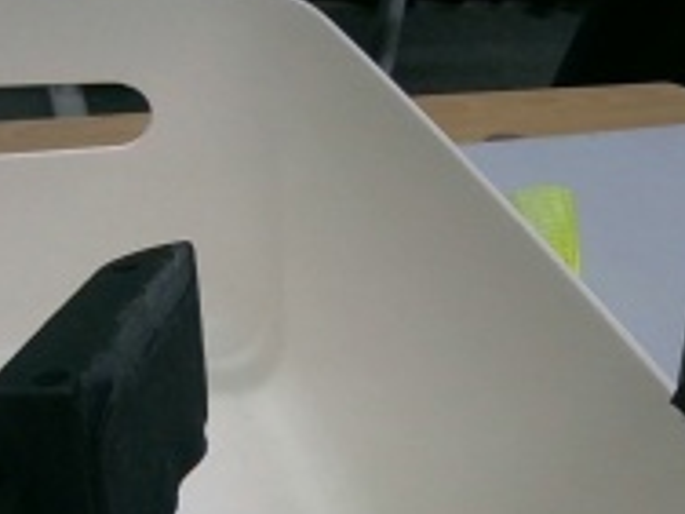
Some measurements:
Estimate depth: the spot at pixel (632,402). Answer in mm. 153
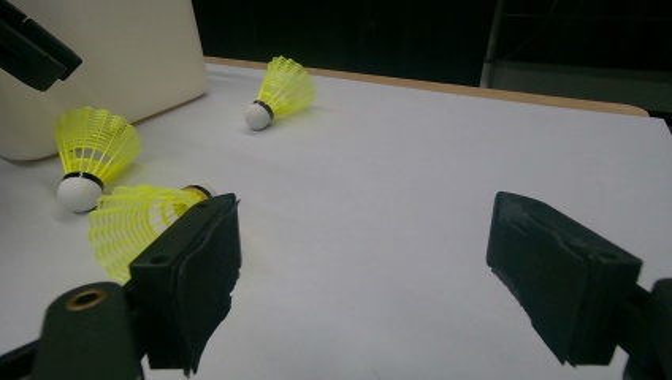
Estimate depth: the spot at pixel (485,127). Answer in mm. 350
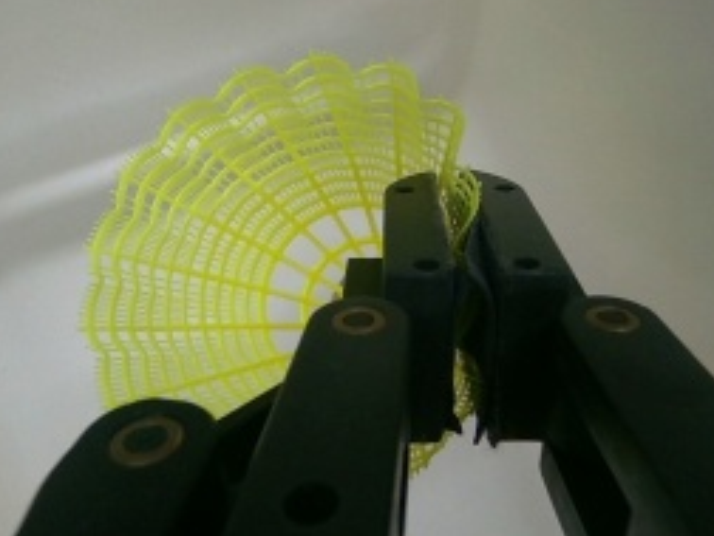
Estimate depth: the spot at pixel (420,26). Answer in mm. 191
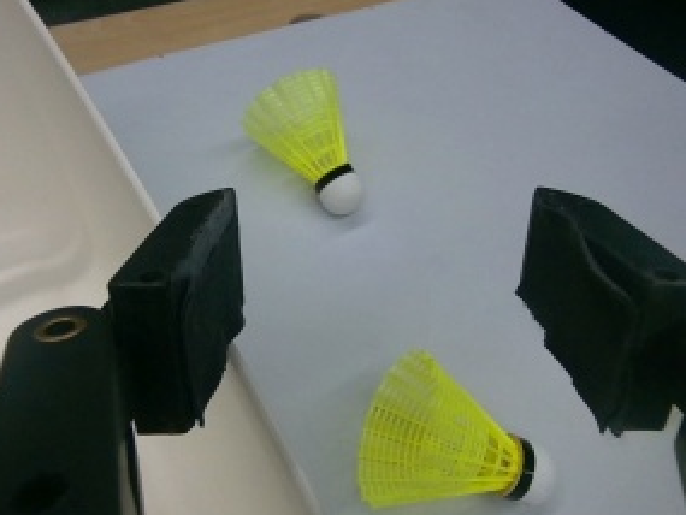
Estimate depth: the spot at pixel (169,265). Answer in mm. 77
